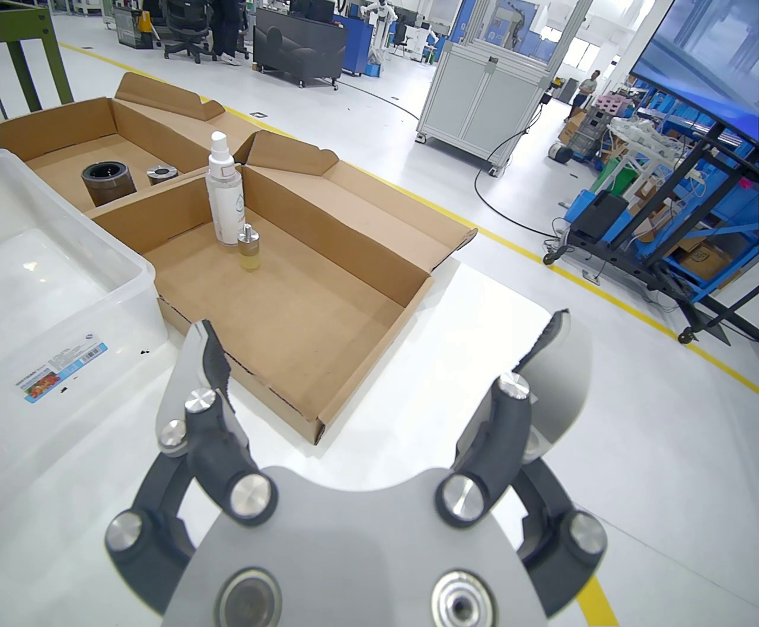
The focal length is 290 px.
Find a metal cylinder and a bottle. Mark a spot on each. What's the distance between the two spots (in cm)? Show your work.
Metal cylinder: at (109, 181), depth ≈ 32.4 cm
Bottle: at (222, 179), depth ≈ 32.5 cm
Difference in the image plane ≈ 14.2 cm
Depth difference = 32.5 − 32.4 = 0.1 cm
Distance = √(difference in the image plane² + depth difference²) = √(14.2² + 0.1²) = 14.2 cm
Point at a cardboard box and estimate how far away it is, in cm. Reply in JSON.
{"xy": [351, 251], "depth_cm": 39.7}
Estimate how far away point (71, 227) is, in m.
0.273
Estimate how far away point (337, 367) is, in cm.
31.5
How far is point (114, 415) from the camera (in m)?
0.240
